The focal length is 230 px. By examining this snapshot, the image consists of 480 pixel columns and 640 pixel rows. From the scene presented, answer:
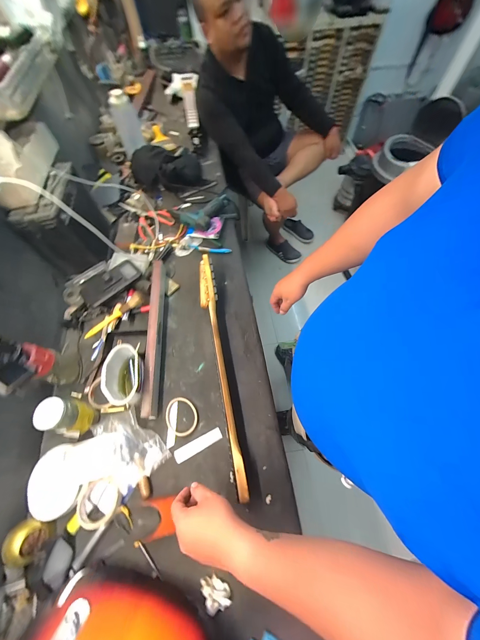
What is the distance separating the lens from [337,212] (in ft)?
6.78

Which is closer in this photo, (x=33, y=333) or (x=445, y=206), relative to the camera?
(x=445, y=206)

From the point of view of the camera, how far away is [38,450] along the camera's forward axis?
1.850 feet

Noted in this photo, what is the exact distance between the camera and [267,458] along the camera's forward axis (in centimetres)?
56.5

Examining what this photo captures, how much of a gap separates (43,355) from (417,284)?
2.478ft

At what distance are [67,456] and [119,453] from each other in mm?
115

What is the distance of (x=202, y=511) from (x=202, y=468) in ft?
0.65

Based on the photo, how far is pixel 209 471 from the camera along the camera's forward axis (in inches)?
21.85

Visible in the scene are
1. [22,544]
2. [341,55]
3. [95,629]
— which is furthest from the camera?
[341,55]

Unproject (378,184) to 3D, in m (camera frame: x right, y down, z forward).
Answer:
(1.002, -0.976, 1.690)

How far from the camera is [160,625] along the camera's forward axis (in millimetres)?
396

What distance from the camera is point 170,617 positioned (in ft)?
1.34

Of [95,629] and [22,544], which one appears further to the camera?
[22,544]

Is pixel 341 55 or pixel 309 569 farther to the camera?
pixel 341 55

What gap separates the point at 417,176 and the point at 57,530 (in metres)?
0.91

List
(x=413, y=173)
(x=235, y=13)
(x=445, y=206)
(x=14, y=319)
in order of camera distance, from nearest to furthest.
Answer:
(x=445, y=206) → (x=413, y=173) → (x=14, y=319) → (x=235, y=13)

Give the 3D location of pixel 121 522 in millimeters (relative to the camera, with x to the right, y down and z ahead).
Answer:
(-252, 429, 496)

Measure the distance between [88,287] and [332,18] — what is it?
2336 millimetres

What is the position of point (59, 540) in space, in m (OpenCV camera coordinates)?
(-0.361, 0.442, 0.469)

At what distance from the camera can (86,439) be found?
1.879 ft

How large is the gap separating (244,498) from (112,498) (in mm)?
308

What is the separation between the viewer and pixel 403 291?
323mm

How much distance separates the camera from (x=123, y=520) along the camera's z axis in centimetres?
49.7
